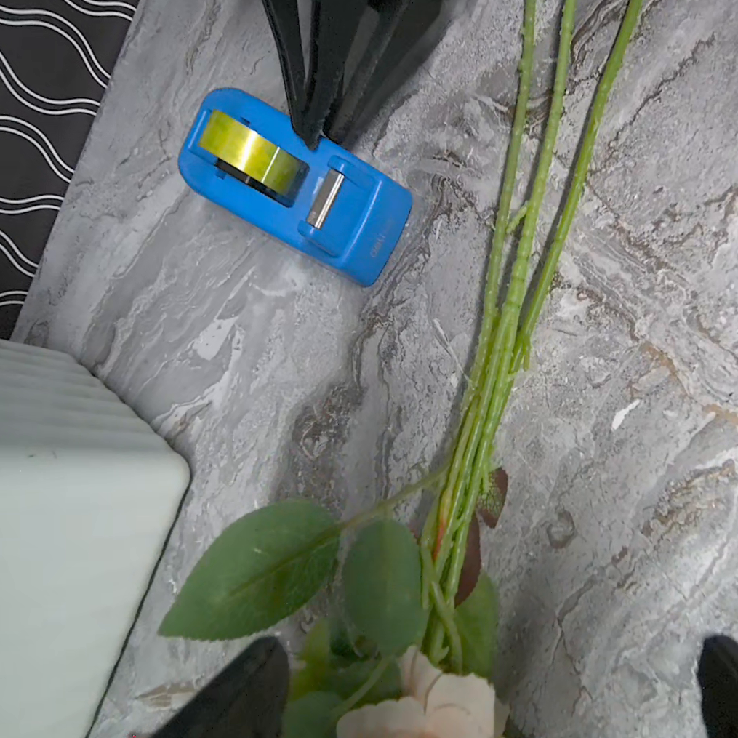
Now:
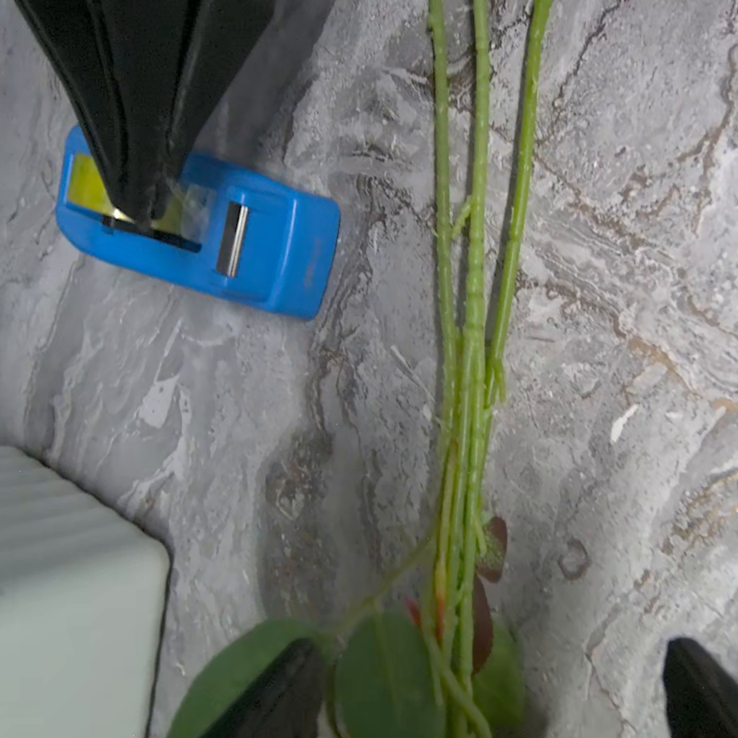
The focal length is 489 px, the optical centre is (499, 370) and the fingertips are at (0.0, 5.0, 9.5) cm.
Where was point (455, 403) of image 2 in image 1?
[484, 365]
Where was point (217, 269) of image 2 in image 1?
[306, 220]
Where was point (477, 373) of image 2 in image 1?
[507, 342]
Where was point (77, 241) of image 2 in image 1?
[190, 179]
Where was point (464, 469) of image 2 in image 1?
[481, 419]
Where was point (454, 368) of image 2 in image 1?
[487, 338]
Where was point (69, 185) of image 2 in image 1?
[199, 133]
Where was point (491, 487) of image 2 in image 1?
[499, 450]
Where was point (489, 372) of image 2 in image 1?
[518, 344]
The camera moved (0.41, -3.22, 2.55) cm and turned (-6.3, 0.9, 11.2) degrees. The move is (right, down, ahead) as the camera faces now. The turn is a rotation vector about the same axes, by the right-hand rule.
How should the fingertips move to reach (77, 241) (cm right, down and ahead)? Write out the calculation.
Same point in image 1: (190, 179)
Lens distortion: small, but non-square pixels can throw off triangulation
Depth ≈ 20.2 cm
Right of the camera ≈ -17.5 cm
Down from the camera ≈ -5.0 cm
From the fingertips = (right, down, depth) - fingertips = (-17.5, -5.0, 20.2) - (0.0, 5.0, 9.5) = (-17.5, -10.0, 10.7) cm
Between the fingers? no
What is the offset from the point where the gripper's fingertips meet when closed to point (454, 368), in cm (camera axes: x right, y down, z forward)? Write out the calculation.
Same point in image 1: (487, 338)
Lens distortion: small
Without the rotation = (487, 338) rotated by (6.3, -0.9, -11.2) degrees = (468, 287)
Shift in y = 287 - 368 = -81 px
Pixels from centre = 287 - 370 = -83 px
Depth = (focal length × move down - pixels from centre × move ahead) / shift = (489 × (-3.22) - (-83) × 2.55) / (-81) = (-1574.58 - (-211.65)) / (-81) = -1362.93 / (-81) = 16.8 cm
Right of the camera = (x - centre x) × depth / focal length = (454 - 499) × 16.8 / 489 = -1.5 cm
Down from the camera = (y - centre y) × depth / focal length = (368 - 370) × 16.8 / 489 = -0.1 cm
From the fingertips = (right, down, depth) - fingertips = (-1.5, -0.1, 16.8) - (0.0, 5.0, 9.5) = (-1.5, -5.1, 7.3) cm
Between the fingers? no
